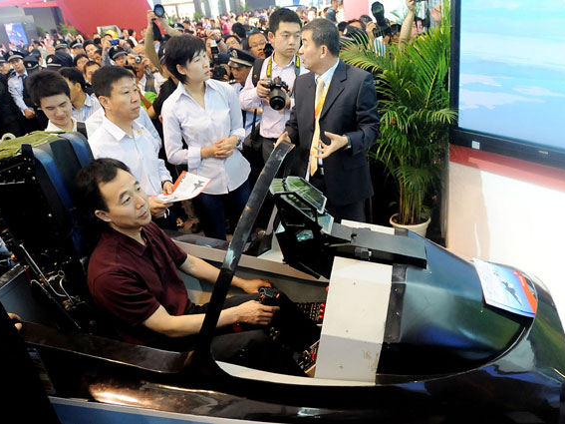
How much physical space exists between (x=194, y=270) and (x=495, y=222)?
2.05 m

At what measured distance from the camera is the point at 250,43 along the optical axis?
483cm

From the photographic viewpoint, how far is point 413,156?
3.32 meters

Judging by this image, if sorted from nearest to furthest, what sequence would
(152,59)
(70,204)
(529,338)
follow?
(529,338) < (70,204) < (152,59)

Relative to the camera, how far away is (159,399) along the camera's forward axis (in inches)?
55.5

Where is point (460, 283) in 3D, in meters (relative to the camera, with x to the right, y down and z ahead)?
(0.63, 0.25, 1.47)

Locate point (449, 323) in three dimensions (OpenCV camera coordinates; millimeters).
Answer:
(547, 364, 1350)

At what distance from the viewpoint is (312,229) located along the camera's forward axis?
1525mm

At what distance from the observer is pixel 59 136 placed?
1.93 meters

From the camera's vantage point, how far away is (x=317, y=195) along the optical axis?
163 centimetres

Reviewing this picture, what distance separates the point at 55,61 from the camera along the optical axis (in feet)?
26.0

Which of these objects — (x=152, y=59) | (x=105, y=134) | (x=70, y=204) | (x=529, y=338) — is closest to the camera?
(x=529, y=338)

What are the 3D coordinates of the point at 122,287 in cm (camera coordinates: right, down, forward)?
(-62, 29, 159)

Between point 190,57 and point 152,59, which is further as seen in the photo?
point 152,59

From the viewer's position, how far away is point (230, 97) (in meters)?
2.85

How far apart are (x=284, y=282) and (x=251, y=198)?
3.00ft

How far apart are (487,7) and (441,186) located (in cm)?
149

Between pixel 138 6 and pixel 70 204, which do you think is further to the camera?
pixel 138 6

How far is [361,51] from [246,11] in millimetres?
24743

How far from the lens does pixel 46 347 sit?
1.55m

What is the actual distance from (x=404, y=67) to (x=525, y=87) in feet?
3.18

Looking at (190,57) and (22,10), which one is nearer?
(190,57)

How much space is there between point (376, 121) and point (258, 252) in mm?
1111
